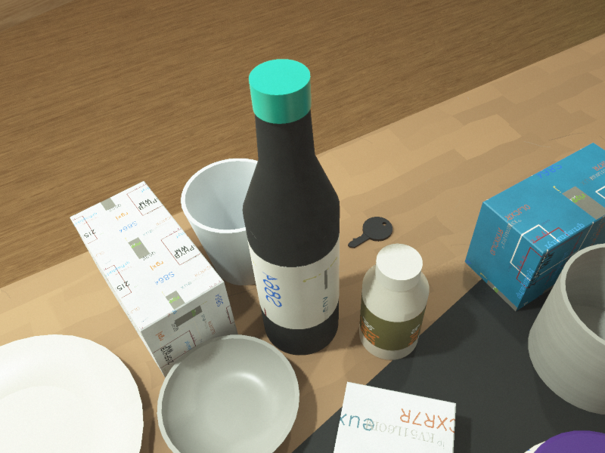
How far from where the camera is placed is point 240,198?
0.47 m

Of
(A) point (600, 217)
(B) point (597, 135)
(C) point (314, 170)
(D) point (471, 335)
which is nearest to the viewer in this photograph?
(C) point (314, 170)

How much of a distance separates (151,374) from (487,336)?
0.26 meters

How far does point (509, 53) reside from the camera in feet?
7.18

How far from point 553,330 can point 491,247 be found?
82 mm

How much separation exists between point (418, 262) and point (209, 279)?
0.466 feet

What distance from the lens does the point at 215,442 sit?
1.236 ft

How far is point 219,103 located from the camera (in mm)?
2061

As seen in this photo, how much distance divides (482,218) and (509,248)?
0.101 ft

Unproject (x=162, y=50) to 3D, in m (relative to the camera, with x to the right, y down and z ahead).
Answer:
(-0.593, -0.750, 2.320)

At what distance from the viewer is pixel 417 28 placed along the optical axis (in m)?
2.34

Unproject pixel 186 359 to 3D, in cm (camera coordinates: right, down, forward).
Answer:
(-8.4, 9.7, 39.7)

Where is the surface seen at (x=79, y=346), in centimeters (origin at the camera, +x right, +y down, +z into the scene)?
(-17.1, 9.2, 41.9)

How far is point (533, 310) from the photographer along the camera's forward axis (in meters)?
0.44

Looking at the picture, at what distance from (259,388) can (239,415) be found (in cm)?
2.4

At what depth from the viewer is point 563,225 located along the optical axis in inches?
15.49

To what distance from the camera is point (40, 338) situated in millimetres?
424

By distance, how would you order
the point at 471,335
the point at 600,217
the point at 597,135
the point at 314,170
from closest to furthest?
the point at 314,170 → the point at 600,217 → the point at 471,335 → the point at 597,135

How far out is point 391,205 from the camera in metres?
0.52

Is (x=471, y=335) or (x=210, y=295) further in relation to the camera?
(x=471, y=335)

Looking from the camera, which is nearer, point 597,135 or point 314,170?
point 314,170

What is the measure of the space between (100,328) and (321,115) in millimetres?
1631

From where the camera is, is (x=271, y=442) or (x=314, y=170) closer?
(x=314, y=170)
